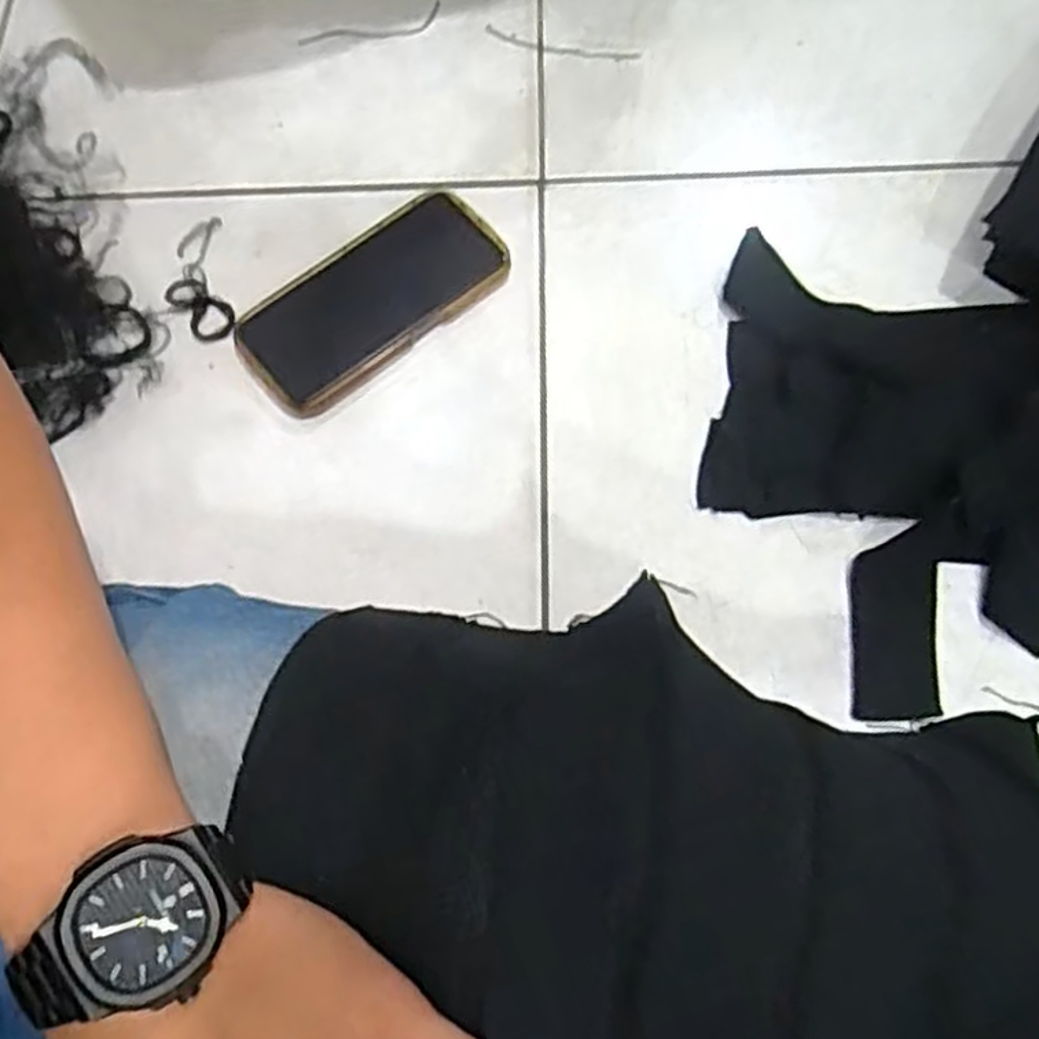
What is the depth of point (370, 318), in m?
0.556
